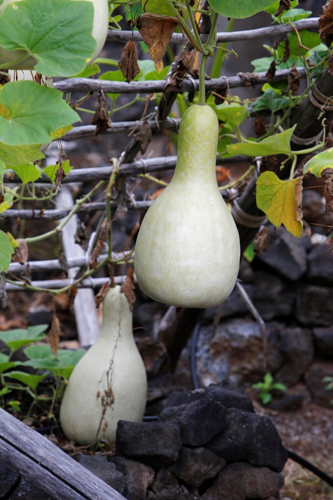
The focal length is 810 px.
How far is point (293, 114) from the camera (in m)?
1.443
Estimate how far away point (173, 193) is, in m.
1.078
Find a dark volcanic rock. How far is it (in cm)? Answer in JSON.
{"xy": [214, 394], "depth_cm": 155.3}
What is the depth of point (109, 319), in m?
1.559
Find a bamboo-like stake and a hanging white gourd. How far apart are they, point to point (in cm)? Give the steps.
Bamboo-like stake: pixel (162, 85), depth ~ 136.2 cm
Hanging white gourd: pixel (189, 225), depth ~ 105.1 cm
Gap in the image plane ~ 24.9 cm
Depth gap = 136.2 - 105.1 = 31.1 cm
Total distance = sqrt(gap in the image plane**2 + depth gap**2) = sqrt(24.9**2 + 31.1**2) = 39.8 cm
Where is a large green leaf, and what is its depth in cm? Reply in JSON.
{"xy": [265, 145], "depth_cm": 115.1}
